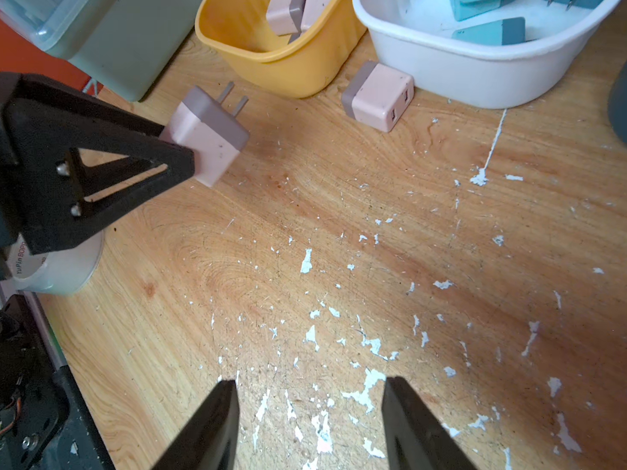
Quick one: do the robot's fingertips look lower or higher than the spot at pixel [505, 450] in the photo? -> In the photo, the robot's fingertips appear higher than the spot at pixel [505, 450].
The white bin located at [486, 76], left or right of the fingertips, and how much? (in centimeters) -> Looks like 10.9cm right.
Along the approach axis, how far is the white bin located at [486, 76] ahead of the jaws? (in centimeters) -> I'd say 14.1cm.
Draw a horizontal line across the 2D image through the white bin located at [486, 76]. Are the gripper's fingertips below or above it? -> In the 2D image, the gripper's fingertips are below the white bin located at [486, 76].
